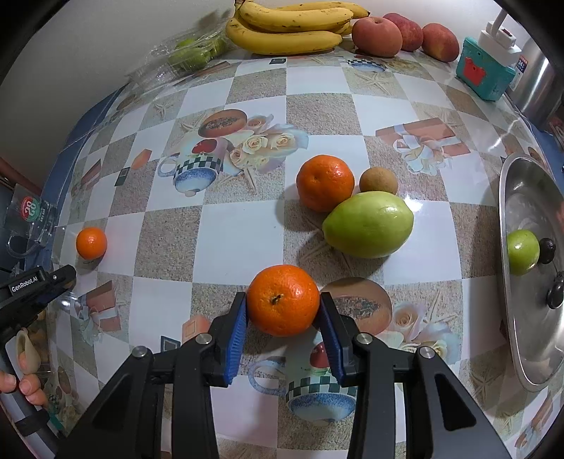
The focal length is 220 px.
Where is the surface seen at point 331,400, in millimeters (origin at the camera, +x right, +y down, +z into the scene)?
(33, 102, 111)

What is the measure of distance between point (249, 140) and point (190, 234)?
0.096m

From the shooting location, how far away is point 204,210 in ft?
0.537

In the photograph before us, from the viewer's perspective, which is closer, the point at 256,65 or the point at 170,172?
the point at 170,172

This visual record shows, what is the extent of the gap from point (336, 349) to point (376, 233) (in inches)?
2.46

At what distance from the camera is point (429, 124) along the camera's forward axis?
154mm

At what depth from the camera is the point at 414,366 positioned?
0.199 feet

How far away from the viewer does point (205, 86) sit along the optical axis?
21.8 cm

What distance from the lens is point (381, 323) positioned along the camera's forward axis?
0.121 metres

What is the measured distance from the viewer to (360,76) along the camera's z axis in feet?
0.601

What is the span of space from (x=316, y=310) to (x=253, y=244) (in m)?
0.065

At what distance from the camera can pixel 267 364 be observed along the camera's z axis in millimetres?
124

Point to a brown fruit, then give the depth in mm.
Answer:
(378,180), 125 mm

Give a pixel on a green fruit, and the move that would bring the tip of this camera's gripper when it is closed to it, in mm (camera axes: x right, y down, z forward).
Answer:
(369, 224), offset (45, -46, -23)

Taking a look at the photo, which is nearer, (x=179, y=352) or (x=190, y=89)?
(x=179, y=352)

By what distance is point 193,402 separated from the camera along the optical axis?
1.80 inches

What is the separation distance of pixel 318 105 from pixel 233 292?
183 mm

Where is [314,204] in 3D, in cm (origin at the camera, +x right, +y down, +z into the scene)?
(2.1, -2.4, 13.3)

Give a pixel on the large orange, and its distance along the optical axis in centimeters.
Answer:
(282, 300), 10.2 centimeters

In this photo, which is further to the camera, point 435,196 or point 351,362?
point 435,196
